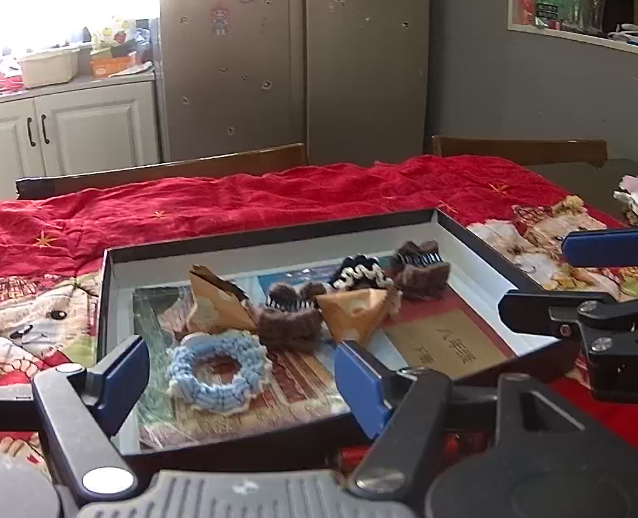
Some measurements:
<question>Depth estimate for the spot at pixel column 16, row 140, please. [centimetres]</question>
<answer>142.4</answer>
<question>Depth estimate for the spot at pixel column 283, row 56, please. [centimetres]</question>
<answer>134.0</answer>
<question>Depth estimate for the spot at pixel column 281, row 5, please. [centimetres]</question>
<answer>126.3</answer>
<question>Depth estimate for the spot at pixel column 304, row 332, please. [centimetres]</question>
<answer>31.0</answer>
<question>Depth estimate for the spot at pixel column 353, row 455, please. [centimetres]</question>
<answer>22.1</answer>
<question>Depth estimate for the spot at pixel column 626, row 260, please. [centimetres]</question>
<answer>19.5</answer>
